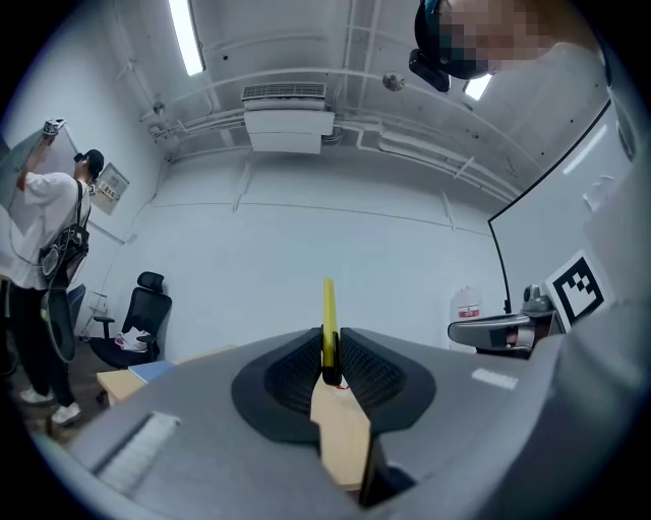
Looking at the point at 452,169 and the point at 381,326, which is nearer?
the point at 381,326

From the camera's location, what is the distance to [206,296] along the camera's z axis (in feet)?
3.644

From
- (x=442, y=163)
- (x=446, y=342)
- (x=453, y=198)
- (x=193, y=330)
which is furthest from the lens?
(x=453, y=198)

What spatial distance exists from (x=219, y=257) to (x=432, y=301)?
2.038 m

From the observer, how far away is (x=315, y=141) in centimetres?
143.0

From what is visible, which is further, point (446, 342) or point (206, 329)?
point (446, 342)

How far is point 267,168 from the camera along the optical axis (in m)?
1.679

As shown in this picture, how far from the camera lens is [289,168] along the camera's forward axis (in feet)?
5.576

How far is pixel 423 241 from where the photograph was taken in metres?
1.491

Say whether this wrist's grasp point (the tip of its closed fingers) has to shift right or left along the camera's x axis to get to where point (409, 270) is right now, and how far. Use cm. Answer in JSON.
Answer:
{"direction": "right", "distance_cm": 76.9}

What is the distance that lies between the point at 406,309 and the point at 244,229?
5.455 ft

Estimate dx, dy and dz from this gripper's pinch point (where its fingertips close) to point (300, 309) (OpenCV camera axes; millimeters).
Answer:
(-220, 354, 1051)

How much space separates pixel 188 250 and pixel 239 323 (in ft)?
3.029

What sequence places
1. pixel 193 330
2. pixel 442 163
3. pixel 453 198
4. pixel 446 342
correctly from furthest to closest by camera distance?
pixel 453 198, pixel 442 163, pixel 446 342, pixel 193 330

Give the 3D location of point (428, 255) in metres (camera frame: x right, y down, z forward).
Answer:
(1.055, -0.022, 1.437)

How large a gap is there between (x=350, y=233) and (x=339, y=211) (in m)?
0.264

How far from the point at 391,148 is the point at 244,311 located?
81.87 inches

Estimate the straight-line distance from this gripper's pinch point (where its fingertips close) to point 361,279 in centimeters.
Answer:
121.9

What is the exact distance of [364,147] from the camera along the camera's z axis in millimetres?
1397

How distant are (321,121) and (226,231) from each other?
1.435m

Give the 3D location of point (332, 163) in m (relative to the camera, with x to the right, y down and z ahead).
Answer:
(0.057, -1.218, 1.789)

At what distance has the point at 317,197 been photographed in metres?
1.557

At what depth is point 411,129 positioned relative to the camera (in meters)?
1.377

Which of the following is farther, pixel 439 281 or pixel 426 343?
pixel 439 281

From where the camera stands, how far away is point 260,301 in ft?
3.779

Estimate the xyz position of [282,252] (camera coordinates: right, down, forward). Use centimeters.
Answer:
(-39.7, -4.5, 131.2)

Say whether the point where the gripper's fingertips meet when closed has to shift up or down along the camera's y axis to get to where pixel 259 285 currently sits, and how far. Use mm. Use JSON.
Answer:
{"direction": "down", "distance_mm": 181}
